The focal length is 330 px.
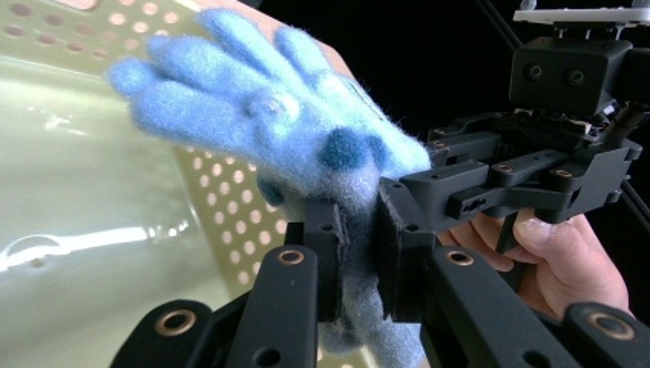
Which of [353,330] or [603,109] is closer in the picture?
[353,330]

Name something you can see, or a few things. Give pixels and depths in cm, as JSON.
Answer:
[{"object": "cuff", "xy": [359, 253], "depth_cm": 9.2}]

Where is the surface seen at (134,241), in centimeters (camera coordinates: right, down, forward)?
(-11.9, 3.5, 20.5)

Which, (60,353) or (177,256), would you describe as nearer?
(60,353)

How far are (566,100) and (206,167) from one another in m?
0.22

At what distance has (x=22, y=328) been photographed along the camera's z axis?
0.494ft

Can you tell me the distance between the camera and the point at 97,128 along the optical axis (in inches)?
8.88

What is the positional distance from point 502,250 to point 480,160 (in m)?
0.05

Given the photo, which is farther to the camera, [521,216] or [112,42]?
[112,42]

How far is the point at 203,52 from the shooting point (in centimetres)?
9.8

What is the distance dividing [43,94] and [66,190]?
0.07 m

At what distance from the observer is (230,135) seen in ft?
0.28

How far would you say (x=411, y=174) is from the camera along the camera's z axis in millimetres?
117

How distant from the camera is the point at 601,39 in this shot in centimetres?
15.7

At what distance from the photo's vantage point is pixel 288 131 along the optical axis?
9.1 cm

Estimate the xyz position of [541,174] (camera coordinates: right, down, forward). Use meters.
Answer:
(0.089, -0.004, 0.135)

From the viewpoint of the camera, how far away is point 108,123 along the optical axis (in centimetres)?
23.3

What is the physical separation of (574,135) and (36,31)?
30.6cm
